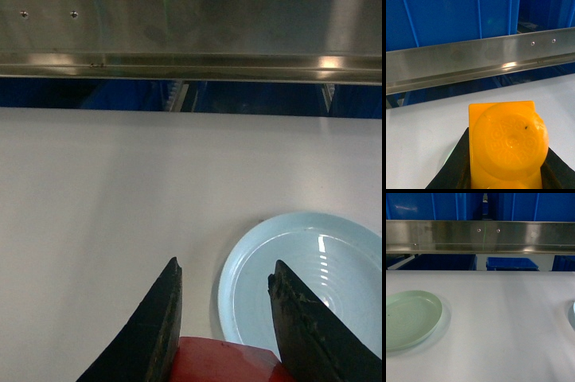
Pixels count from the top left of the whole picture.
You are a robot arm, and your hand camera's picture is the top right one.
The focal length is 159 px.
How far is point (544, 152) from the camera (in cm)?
6.1
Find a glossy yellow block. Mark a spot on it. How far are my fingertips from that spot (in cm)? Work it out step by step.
Where the fingertips would meet: at (496, 134), depth ≈ 10.0 cm
Glossy yellow block: at (507, 143), depth ≈ 6.2 cm
Forward = object depth - fingertip depth = 6.2 - 10.0 = -3.8 cm
Right of the fingertips ≈ 0.1 cm
Down from the fingertips ≈ -0.5 cm
Straight-line distance = √(forward² + right² + down²) = √((-3.8)² + 0.1² + (-0.5)²) = 3.8 cm
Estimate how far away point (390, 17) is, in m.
0.288
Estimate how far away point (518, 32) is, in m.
0.377
